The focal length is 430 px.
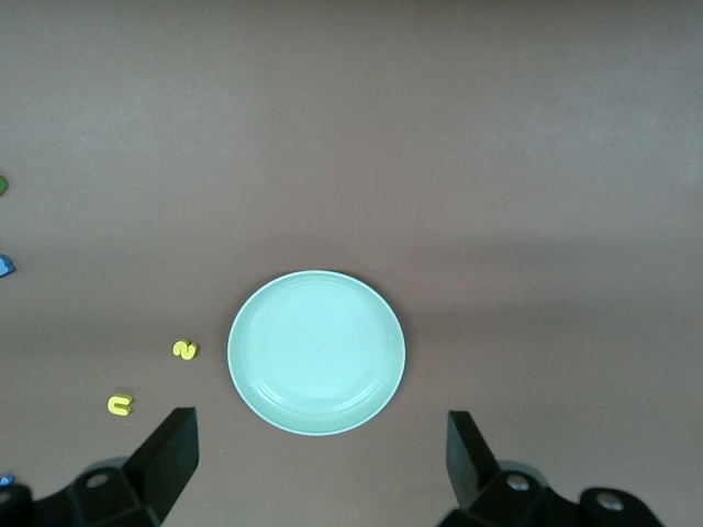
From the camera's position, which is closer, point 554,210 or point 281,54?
point 281,54

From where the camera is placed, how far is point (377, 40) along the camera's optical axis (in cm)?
43.4

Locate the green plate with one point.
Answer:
(316,352)

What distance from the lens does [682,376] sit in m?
0.517

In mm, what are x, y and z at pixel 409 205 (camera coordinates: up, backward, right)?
(65, -469, 60)

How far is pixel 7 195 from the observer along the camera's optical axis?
0.458 metres

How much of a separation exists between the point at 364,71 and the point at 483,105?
0.131 meters

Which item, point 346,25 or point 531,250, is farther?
point 531,250

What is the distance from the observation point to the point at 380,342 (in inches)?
19.39

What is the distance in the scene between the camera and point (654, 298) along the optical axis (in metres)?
0.497

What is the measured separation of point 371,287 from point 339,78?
0.227 metres

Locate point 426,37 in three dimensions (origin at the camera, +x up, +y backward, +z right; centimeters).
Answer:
(23.4, -43.4, 7.5)

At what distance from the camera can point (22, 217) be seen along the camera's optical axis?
1.519 ft

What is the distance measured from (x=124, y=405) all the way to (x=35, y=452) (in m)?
0.136

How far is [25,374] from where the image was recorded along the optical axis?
0.501 metres

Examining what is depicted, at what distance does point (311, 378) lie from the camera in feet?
1.650

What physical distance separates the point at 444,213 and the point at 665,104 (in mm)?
261

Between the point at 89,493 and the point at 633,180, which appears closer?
the point at 89,493
